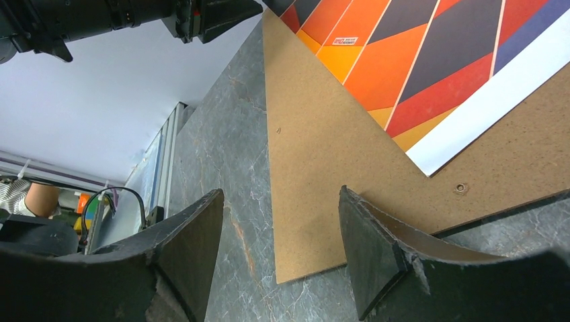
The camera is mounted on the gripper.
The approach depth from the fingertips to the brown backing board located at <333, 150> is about 4 cm.
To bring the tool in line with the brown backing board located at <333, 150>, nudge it right.
